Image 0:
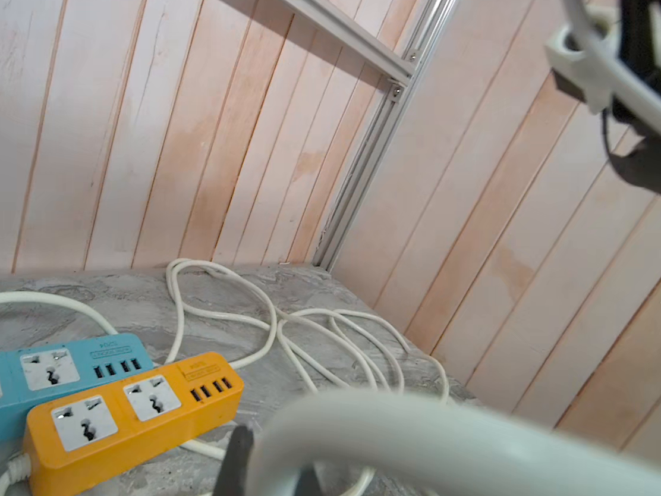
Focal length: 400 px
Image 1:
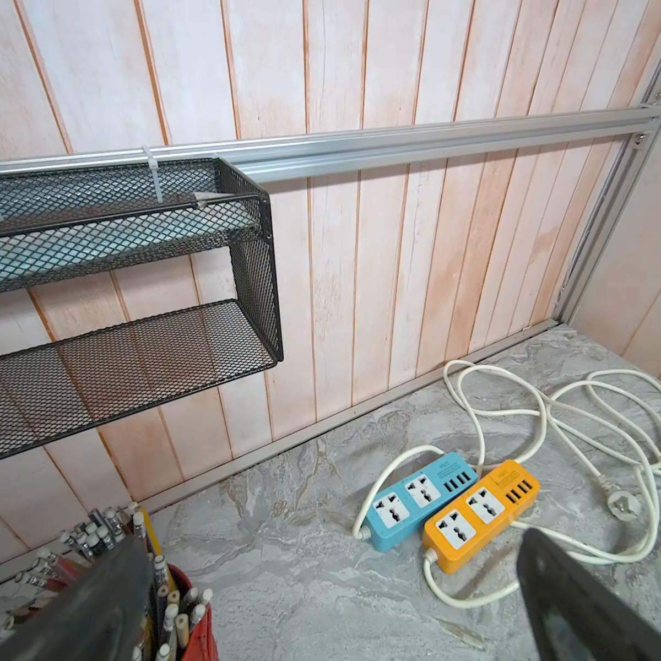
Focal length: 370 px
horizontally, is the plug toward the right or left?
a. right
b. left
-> a
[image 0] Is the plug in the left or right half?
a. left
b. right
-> a
